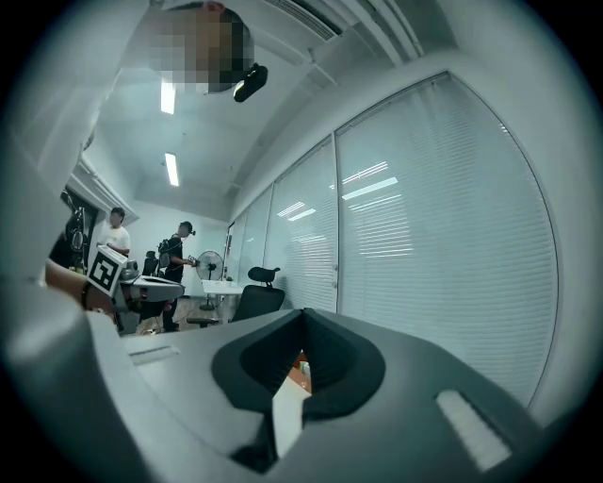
Operator: Estimate the distance from the camera to pixel (348, 116).
A: 3.24 m
B: 1.71 m
C: 0.90 m
D: 6.14 m
Robot: C
Operator: From the camera, how far is pixel (198, 155)?
A: 1.29 m
B: 2.29 m
Robot: B
Operator: Need depth of pixel (191, 270) from the camera.
A: 0.67 m
B: 1.45 m
C: 6.77 m
D: 3.13 m
Robot: D
Operator: Estimate the camera's range to pixel (180, 320).
A: 4.34 m
B: 1.92 m
C: 1.28 m
D: 2.89 m
Robot: B
